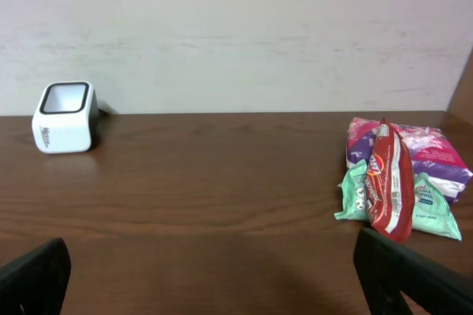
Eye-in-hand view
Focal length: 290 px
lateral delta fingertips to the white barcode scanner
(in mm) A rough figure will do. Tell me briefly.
About 221 mm left.
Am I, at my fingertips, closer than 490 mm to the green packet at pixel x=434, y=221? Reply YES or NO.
YES
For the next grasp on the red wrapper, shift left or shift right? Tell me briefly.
right
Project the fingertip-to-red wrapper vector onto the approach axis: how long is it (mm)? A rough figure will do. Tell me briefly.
197 mm forward.
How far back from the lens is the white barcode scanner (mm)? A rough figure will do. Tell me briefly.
About 445 mm.
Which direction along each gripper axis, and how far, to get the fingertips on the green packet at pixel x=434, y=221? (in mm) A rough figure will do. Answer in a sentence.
It's 247 mm right, 120 mm down and 178 mm forward in the gripper's frame.
